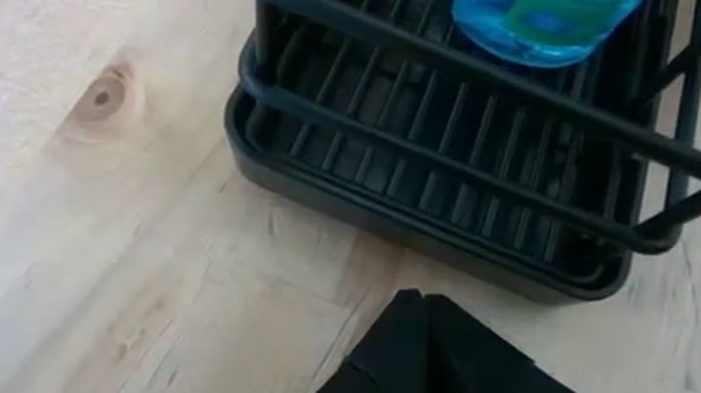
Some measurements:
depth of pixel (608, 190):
15.5cm.
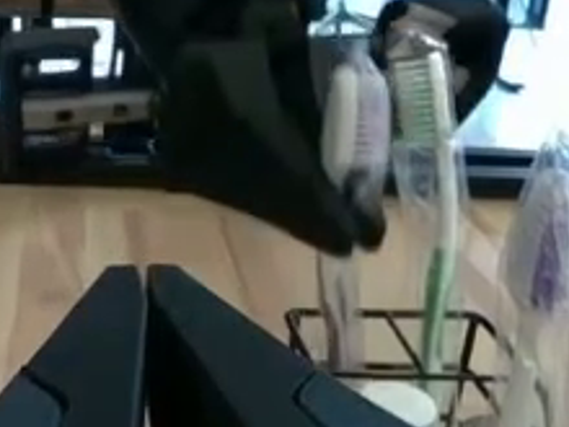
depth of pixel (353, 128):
24.8cm.
